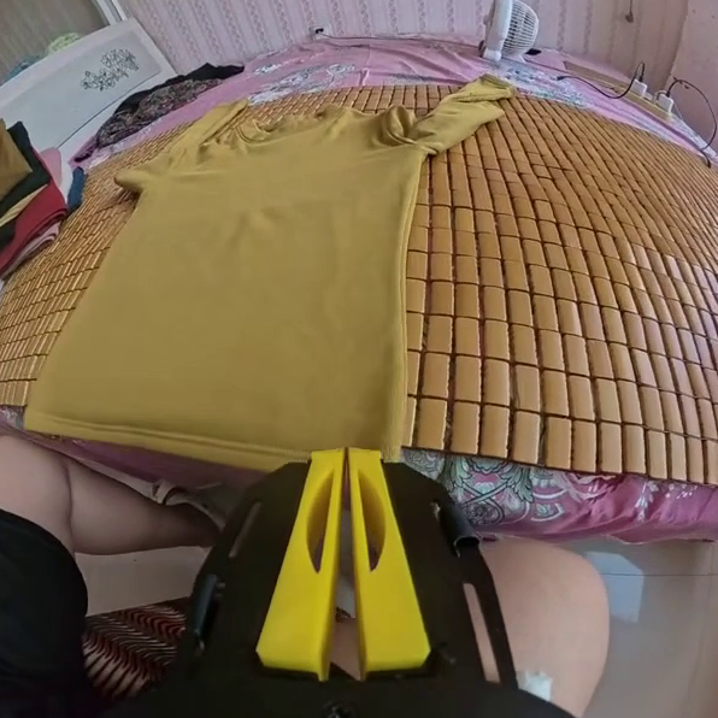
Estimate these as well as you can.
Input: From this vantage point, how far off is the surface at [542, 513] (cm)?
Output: I'd say 24.3 centimeters.
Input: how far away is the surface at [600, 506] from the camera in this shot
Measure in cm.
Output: Roughly 23.0 centimeters from the viewpoint.
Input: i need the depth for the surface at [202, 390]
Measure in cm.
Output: The depth is 29.1 centimeters.
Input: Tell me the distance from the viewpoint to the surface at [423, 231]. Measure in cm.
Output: About 36.6 centimeters.
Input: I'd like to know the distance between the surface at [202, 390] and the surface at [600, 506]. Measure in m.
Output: About 0.374 meters apart.
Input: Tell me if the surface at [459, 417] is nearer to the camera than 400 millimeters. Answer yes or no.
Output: Yes
